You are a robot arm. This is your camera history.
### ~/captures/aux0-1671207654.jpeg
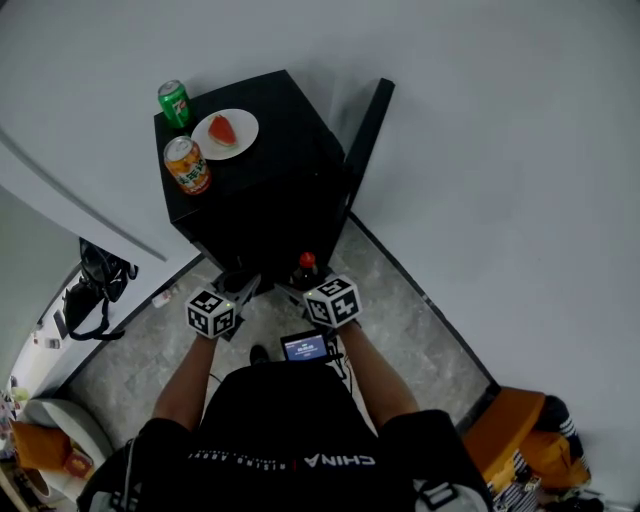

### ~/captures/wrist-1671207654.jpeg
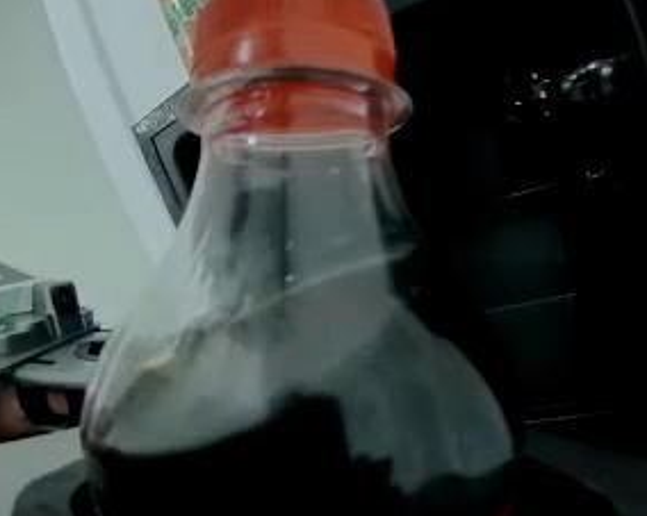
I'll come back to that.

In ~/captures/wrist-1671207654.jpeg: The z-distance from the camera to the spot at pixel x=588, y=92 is 17.2 centimetres.
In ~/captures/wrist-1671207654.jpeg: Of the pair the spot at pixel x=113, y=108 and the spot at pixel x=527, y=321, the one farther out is the spot at pixel x=113, y=108.
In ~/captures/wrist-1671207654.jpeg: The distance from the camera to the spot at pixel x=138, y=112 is 64.3 centimetres.
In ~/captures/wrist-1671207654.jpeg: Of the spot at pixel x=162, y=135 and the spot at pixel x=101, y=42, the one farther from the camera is the spot at pixel x=101, y=42.
